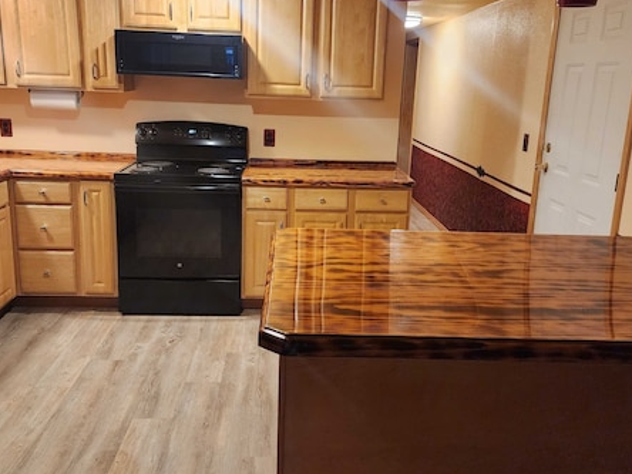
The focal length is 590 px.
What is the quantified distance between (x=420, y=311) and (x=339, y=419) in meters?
0.28

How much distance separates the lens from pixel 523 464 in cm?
124

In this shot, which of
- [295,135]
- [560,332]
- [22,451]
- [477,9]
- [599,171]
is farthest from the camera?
[477,9]

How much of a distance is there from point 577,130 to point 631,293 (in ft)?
7.67

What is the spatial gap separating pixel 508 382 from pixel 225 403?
5.72 feet

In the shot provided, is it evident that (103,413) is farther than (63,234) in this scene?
No

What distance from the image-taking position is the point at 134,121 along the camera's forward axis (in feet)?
12.8

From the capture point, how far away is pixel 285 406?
1.18 meters

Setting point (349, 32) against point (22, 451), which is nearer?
point (22, 451)

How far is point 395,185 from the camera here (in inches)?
139

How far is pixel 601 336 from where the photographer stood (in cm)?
112

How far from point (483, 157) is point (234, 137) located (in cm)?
224

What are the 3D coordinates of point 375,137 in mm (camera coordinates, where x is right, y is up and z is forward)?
(399, 677, 3965)

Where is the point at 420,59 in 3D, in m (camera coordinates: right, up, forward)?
(1.31, 2.23, 7.30)

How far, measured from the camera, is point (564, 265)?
156 centimetres

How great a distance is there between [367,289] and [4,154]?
342 centimetres

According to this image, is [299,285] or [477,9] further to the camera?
[477,9]

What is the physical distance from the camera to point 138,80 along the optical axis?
380 centimetres

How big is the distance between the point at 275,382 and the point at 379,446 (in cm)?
172

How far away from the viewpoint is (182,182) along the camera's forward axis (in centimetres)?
342

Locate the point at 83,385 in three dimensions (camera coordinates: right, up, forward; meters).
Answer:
(-1.11, -0.70, 2.78)

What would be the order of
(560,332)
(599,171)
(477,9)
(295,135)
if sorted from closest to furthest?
(560,332) → (599,171) → (295,135) → (477,9)

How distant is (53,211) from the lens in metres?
3.45
